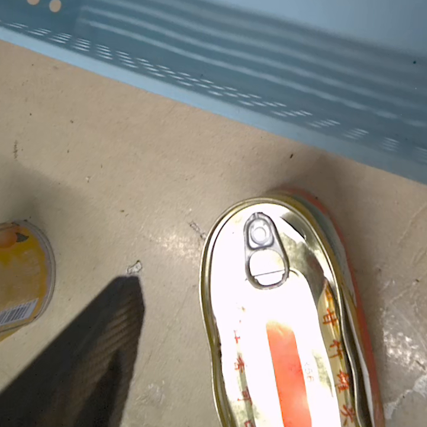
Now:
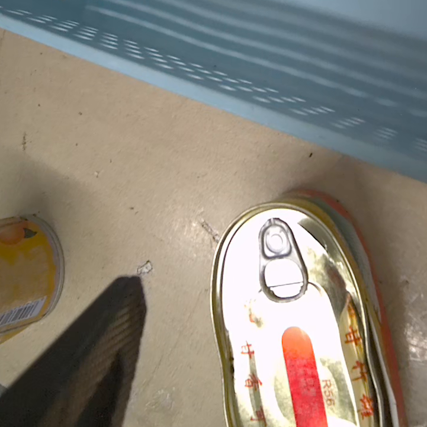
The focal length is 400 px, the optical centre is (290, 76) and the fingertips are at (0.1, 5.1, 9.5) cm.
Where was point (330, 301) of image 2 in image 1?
[309, 286]
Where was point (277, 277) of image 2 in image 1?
[261, 266]
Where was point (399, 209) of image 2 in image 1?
[372, 203]
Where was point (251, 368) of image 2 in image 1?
[238, 351]
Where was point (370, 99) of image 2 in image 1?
[343, 103]
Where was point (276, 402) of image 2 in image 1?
[260, 383]
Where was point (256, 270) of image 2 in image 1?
[241, 261]
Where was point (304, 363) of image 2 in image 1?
[286, 344]
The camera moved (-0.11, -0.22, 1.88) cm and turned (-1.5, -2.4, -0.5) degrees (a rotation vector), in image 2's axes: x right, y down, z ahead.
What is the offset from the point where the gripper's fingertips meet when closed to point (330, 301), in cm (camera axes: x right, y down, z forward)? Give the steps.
In image 1: (309, 286)
Lens distortion: small
Corrected for the turn = (309, 286) rotated by (1.5, 2.4, 0.5) degrees = (324, 274)
Disparity in y = 274 − 301 = -27 px
Pixels from centre = 274 − 76 = 198 px
Depth = (focal length × move down − pixels from centre × move ahead) ÷ disparity = (400 × (-0.22) − 198 × 1.88) ÷ (-27) = (-88 − 372.24) ÷ (-27) = -460.24 ÷ (-27) = 17.0 cm
Right of the camera ≈ 1.7 cm
Down from the camera ≈ 8.9 cm
From the fingertips = (right, down, depth) − fingertips = (1.7, 8.9, 17.0) − (0.1, 5.1, 9.5) = (1.6, 3.8, 7.5) cm
Between the fingers? no
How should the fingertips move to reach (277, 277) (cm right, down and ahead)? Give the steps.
In image 1: (261, 266)
Lens distortion: small
Corrected for the turn = (261, 266) rotated by (1.5, 2.4, 0.5) degrees = (276, 253)
Disparity in y = 253 − 277 = -24 px
Pixels from centre = 253 − 76 = 177 px
Depth = (focal length × move down − pixels from centre × move ahead) ÷ disparity = (400 × (-0.22) − 177 × 1.88) ÷ (-24) = (-88 − 332.76) ÷ (-24) = -420.76 ÷ (-24) = 17.5 cm
Right of the camera ≈ -0.6 cm
Down from the camera ≈ 8.2 cm
From the fingertips = (right, down, depth) − fingertips = (-0.6, 8.2, 17.5) − (0.1, 5.1, 9.5) = (-0.7, 3.1, 8.0) cm
Between the fingers? no
